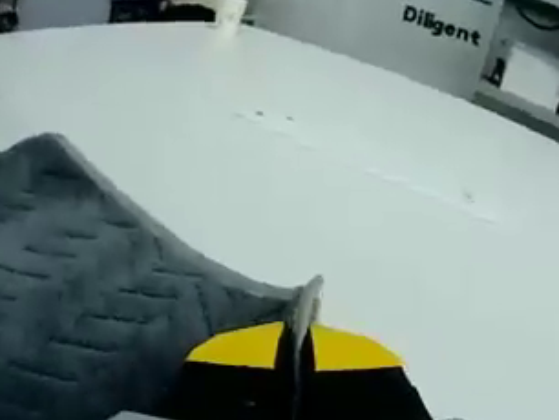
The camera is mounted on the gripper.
* **point (468, 22) camera distance:** 2.03 m
* **point (57, 280) vs point (417, 66) closest:** point (57, 280)
* **range to point (514, 73):** 1.68 m
* **distance point (105, 201) to point (417, 66):** 2.51 m
* **range to point (105, 201):** 0.19 m
* **foreground pick, point (402, 24) vs point (125, 322):** point (125, 322)
